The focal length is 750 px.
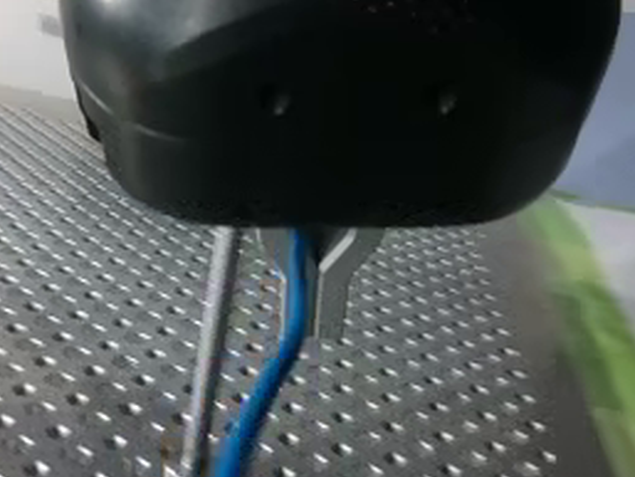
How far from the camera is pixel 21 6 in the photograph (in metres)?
1.072

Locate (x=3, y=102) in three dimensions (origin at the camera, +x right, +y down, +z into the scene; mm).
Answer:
(-259, -113, 612)

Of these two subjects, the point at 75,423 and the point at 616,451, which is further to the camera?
the point at 616,451

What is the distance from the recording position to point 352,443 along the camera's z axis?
0.912ft

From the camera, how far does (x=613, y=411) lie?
33.7 centimetres

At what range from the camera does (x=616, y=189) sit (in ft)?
2.318

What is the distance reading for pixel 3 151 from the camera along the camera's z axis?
502 mm

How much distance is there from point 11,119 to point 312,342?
358 millimetres

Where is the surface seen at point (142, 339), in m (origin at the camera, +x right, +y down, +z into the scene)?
(-0.076, 0.044, 0.319)

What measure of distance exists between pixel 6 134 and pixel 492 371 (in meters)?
0.384

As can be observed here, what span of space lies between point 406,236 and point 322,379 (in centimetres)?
19.3

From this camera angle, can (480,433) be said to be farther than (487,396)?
No

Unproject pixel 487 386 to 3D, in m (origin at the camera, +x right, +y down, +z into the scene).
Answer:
(0.075, 0.066, 0.335)

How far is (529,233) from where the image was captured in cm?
54.1

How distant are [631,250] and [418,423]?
0.319 m

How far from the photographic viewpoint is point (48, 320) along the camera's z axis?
0.317m

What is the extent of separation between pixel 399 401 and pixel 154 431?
4.08 inches

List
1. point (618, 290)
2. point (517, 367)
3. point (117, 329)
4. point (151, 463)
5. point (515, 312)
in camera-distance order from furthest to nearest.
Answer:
1. point (618, 290)
2. point (515, 312)
3. point (517, 367)
4. point (117, 329)
5. point (151, 463)

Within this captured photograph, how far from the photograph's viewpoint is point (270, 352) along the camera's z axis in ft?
1.072

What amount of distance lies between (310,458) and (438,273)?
20.1 cm

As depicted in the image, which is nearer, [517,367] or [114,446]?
[114,446]

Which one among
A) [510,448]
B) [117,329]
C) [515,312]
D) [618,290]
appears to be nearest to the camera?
[510,448]

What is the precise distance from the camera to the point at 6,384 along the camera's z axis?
0.882ft
